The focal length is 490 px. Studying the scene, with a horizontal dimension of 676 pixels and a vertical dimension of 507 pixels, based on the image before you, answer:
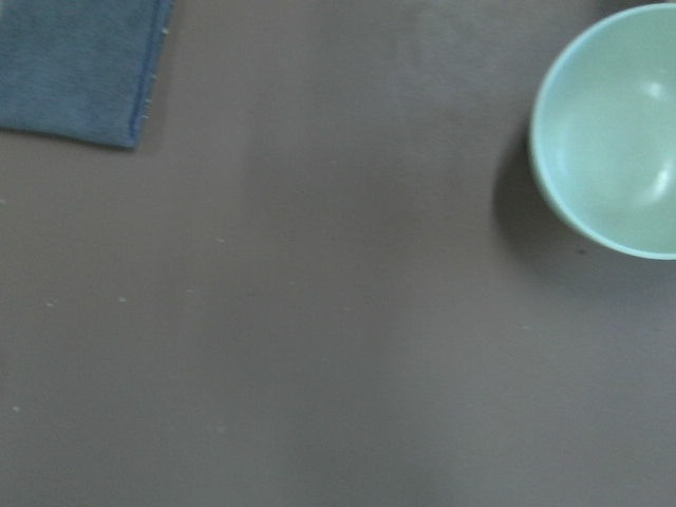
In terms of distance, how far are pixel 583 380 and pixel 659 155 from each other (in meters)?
0.15

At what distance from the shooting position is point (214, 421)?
0.33 metres

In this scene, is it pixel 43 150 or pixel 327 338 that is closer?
pixel 327 338

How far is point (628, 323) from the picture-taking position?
0.30 meters

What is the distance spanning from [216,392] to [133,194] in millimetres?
147

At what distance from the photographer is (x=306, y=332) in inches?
12.68

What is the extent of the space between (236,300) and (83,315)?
10.9 cm

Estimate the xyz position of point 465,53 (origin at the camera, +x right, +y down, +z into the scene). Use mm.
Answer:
(82, -130, 318)

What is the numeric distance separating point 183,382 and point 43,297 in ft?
0.39

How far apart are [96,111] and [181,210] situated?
0.09 m

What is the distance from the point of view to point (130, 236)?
0.34 meters

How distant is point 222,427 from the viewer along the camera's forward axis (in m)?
0.33

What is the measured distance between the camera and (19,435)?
341 mm

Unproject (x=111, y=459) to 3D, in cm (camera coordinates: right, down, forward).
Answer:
(-15.6, 14.2, 33.3)

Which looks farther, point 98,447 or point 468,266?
point 98,447

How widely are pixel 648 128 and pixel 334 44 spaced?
0.673 feet

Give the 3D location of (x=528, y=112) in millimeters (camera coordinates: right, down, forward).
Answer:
(121, -89, 313)

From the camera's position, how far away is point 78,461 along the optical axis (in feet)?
1.10

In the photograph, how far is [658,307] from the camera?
0.30 metres

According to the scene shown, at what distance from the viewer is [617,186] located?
0.30m
